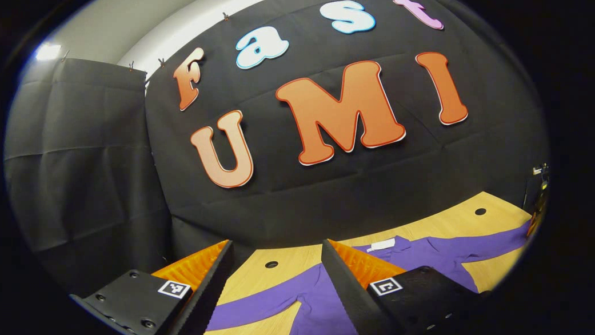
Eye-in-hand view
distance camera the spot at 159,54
It's 78.6 centimetres away.

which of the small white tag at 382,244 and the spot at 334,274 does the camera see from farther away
The small white tag at 382,244 is deeper.

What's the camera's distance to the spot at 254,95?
Somewhere near 64.7 centimetres.

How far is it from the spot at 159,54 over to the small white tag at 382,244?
approx 181.5 centimetres

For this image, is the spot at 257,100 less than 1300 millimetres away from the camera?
Yes

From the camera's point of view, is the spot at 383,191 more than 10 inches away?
Yes

